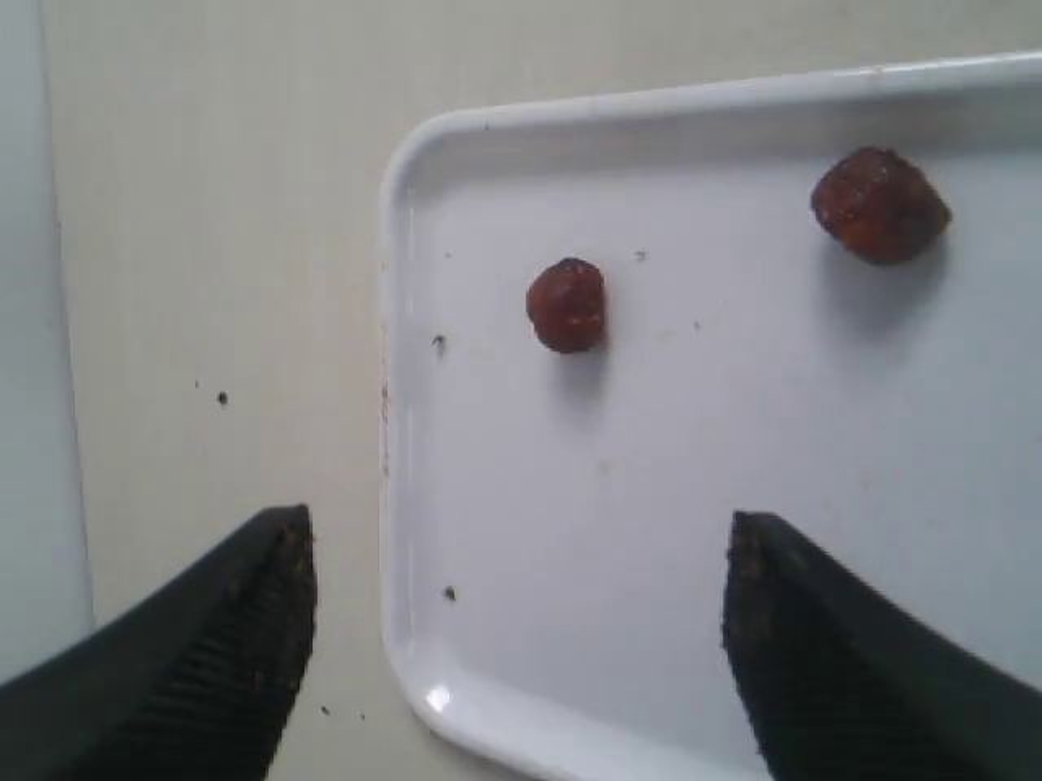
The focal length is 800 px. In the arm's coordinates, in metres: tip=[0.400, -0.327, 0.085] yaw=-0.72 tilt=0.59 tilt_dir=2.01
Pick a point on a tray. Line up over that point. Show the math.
Tray: at (823, 389)
Where the gripper would land: (735, 433)
Error right in the picture ≈ 0.020 m
Error up in the picture ≈ 0.014 m
Picture right, in the arm's axes = (cos(yaw), sin(yaw)) = (cos(-0.72), sin(-0.72)) = (0.752, -0.659)
Picture up, in the arm's axes = (-sin(yaw), cos(yaw)) = (0.659, 0.752)
Move = error right × picture right + error up × picture up = 0.020 × (0.752, -0.659) + 0.014 × (0.659, 0.752) = (0.024, -0.003) m
New position = tip + move = (0.400, -0.327) + (0.024, -0.003) = (0.424, -0.330) m
Length of the move = √(0.024² + (-0.003)²) = 0.024 m
Already lined up (within 0.02 m)? 0.024 ≥ 0.02, so no
